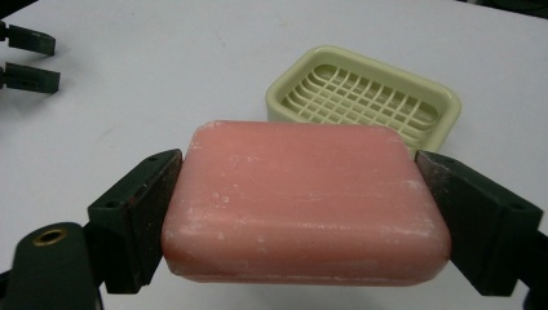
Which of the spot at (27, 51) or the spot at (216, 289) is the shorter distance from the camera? The nearer to the camera, of the spot at (27, 51) and the spot at (216, 289), is the spot at (216, 289).
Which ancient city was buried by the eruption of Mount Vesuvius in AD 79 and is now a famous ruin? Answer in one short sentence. Pompeii was buried by the eruption.
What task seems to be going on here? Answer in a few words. Moving a bar of soap, perhaps to its dish
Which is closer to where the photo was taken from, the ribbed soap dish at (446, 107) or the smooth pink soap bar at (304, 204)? Out of the ribbed soap dish at (446, 107) and the smooth pink soap bar at (304, 204), closest to the camera is the smooth pink soap bar.
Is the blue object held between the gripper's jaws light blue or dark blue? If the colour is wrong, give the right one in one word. Pink
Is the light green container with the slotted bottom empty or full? The light green container looks empty.
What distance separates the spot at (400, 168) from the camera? The spot at (400, 168) is at a depth of 0.084 m.
